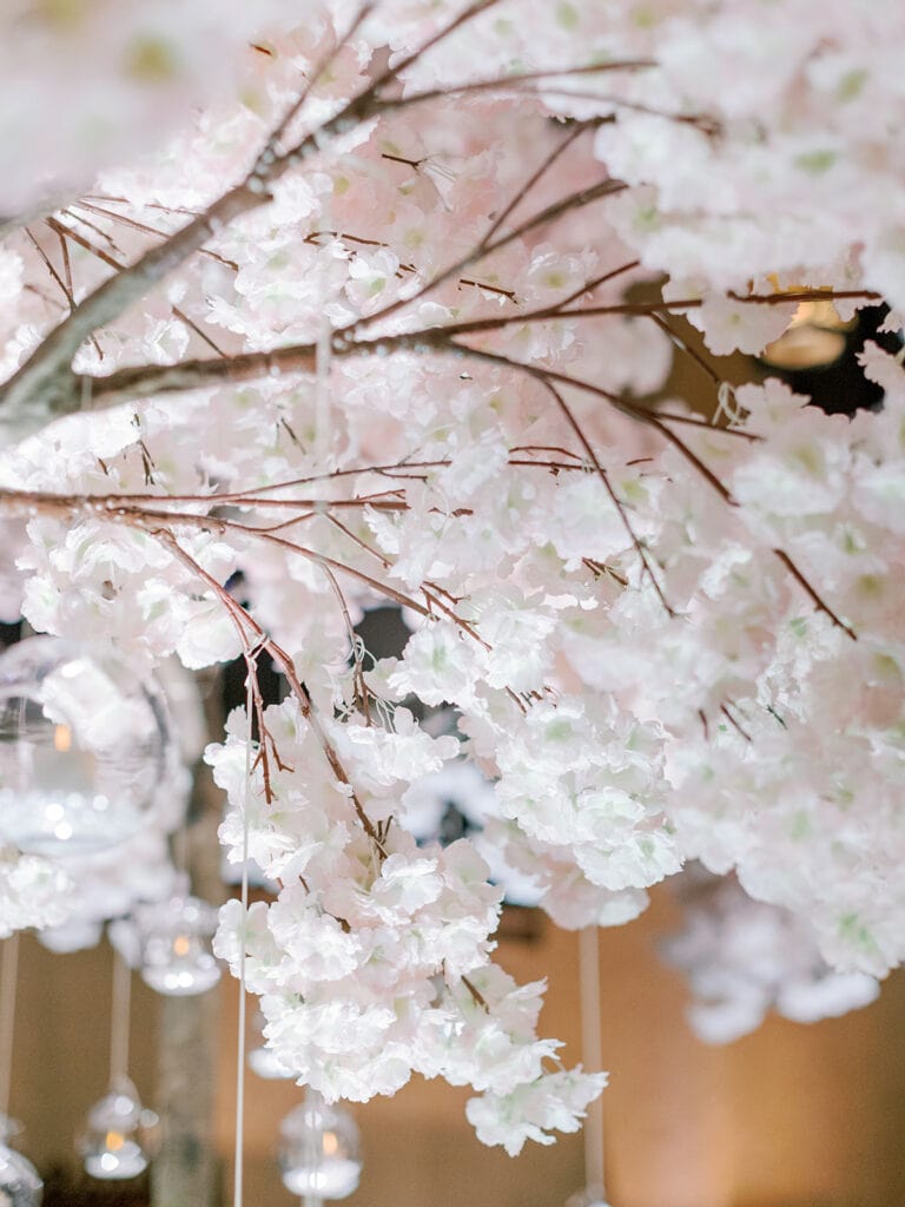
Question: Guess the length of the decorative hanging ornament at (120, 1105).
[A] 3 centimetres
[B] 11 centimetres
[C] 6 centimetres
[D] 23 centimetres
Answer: [D] 23 centimetres

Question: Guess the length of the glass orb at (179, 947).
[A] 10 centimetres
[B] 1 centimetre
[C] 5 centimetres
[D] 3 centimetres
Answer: [A] 10 centimetres

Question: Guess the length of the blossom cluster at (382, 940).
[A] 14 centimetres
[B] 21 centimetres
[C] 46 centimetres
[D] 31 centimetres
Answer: [D] 31 centimetres

